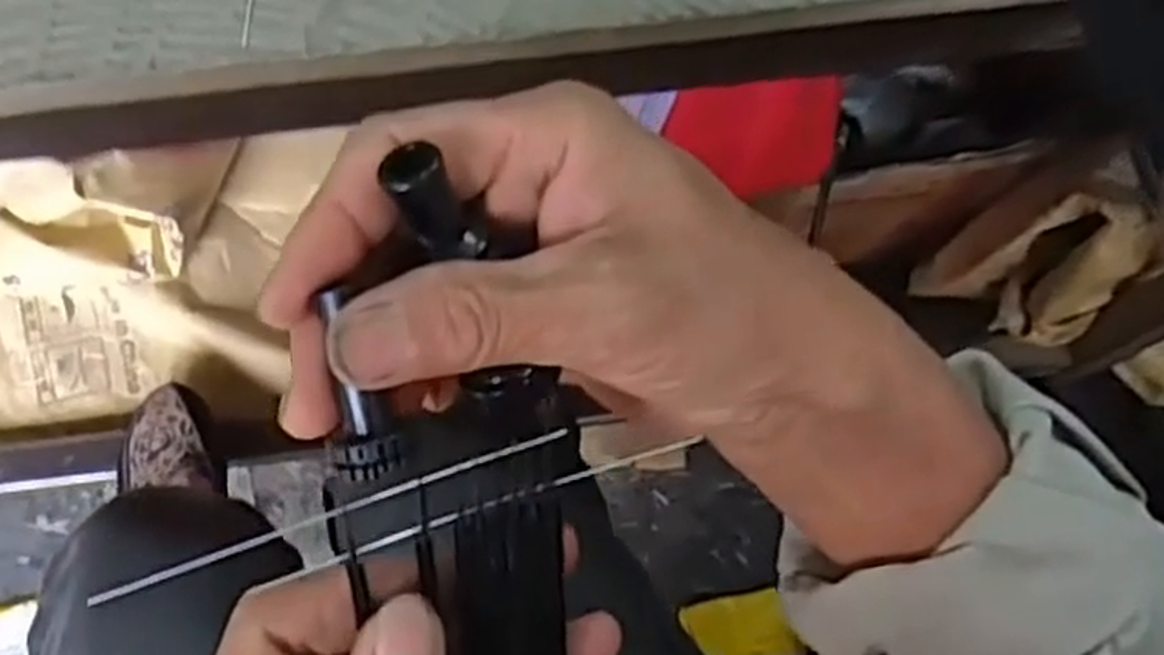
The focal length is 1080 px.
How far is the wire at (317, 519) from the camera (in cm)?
20.0
